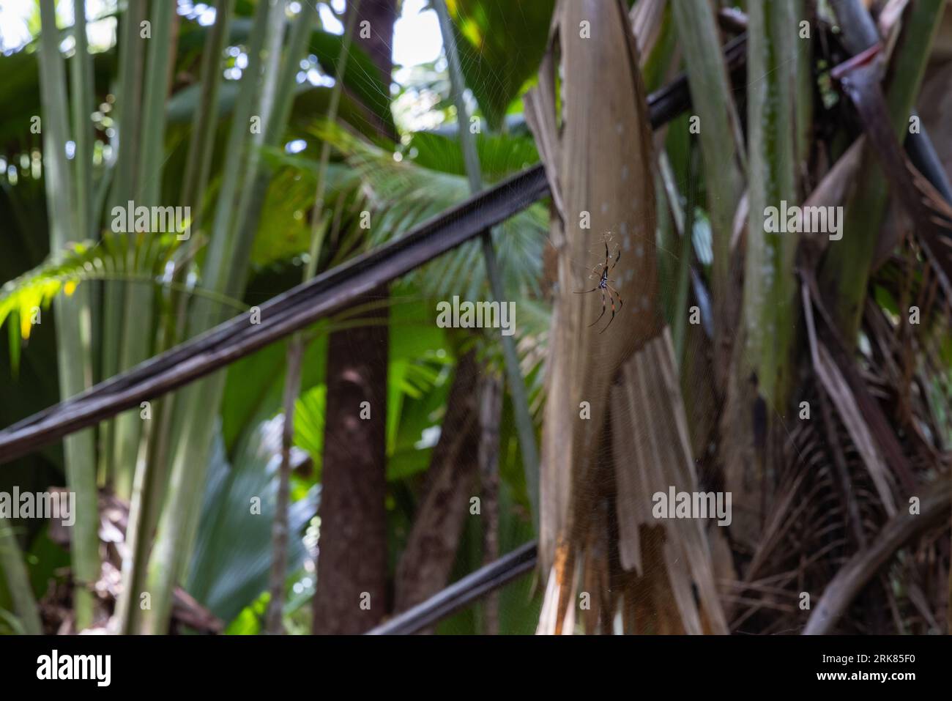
[INFO] the tree trunk at x=352, y=482 width across: 0.2 metres.
